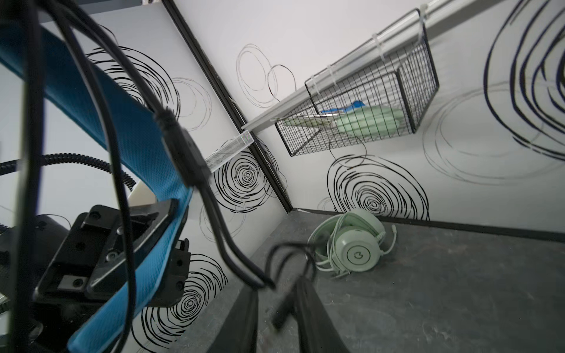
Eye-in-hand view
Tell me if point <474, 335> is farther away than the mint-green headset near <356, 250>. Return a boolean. false
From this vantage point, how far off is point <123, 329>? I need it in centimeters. 11.7 cm
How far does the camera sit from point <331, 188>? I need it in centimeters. 74.5 cm
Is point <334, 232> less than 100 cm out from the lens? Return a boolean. true
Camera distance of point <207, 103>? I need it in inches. 32.2 in
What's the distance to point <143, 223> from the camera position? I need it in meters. 0.165 m
